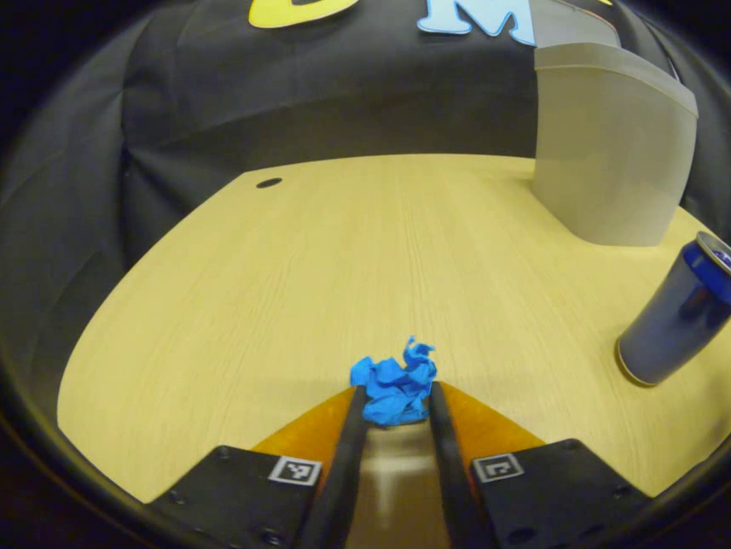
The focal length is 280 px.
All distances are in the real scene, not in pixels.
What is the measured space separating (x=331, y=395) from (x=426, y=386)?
0.061 metres

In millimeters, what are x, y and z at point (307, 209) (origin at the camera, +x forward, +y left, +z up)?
(372, 84, 104)

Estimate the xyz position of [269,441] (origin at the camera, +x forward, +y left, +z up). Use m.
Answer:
(0.085, 0.040, -0.075)

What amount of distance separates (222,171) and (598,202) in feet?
2.580

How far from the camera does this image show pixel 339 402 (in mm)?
125

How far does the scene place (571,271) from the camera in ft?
0.701

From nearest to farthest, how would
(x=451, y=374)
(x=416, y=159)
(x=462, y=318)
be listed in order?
(x=451, y=374), (x=462, y=318), (x=416, y=159)

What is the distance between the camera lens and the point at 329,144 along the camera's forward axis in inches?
22.31

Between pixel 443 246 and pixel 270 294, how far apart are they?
17.7cm

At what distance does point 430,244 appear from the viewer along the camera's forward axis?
10.78 inches

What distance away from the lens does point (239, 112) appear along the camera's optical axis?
49.5 centimetres

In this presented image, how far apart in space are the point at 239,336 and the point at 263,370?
0.045m

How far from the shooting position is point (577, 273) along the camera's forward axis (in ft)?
0.690

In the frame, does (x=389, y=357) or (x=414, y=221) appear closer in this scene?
(x=389, y=357)

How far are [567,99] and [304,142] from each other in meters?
0.544

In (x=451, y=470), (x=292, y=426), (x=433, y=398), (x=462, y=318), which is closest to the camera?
(x=451, y=470)

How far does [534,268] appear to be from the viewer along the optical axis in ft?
0.737

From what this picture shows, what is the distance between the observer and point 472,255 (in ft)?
0.825

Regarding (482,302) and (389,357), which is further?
(482,302)

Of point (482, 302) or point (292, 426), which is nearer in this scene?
point (292, 426)

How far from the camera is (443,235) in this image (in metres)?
0.287

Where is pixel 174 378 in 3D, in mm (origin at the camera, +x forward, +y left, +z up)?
(167, 158, -95)

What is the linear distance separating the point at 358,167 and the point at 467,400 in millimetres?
511
